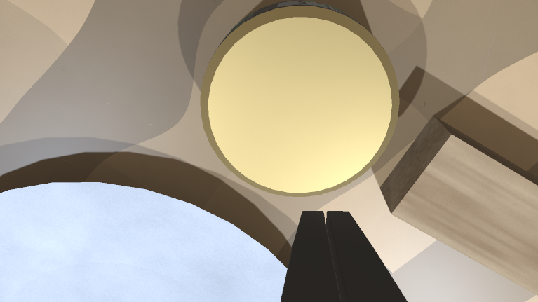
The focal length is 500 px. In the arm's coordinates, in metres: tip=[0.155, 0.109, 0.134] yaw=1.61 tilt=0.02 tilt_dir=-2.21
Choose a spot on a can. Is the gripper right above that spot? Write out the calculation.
Can: pixel (299, 99)
Spot straight below the gripper: (305, 108)
Gap right in the image ≈ -0.003 m
Gap up in the image ≈ 0.004 m
Image right, in the arm's axes = (cos(yaw), sin(yaw)) = (cos(1.61), sin(1.61)) = (-0.039, 0.999)
Image up, in the arm's axes = (-sin(yaw), cos(yaw)) = (-0.999, -0.039)
Move = gap right × image right + gap up × image up = -0.003 × (-0.039, 0.999) + 0.004 × (-0.999, -0.039) = (-0.004, -0.003) m
New position = tip + move = (0.155, 0.109) + (-0.004, -0.003) = (0.151, 0.106) m
Length of the move = √((-0.004)² + (-0.003)²) = 0.005 m
Lined up (within 0.02 m)? 0.005 < 0.02, so yes
